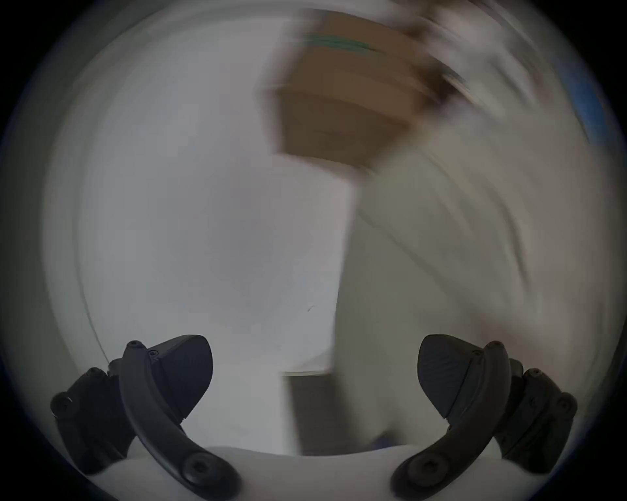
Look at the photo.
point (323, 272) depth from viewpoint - 112.1 cm
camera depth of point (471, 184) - 25.5 cm
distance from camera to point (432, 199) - 37.3 cm
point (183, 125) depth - 84.4 cm
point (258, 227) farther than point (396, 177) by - 49.4 cm
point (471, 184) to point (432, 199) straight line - 12.0 cm
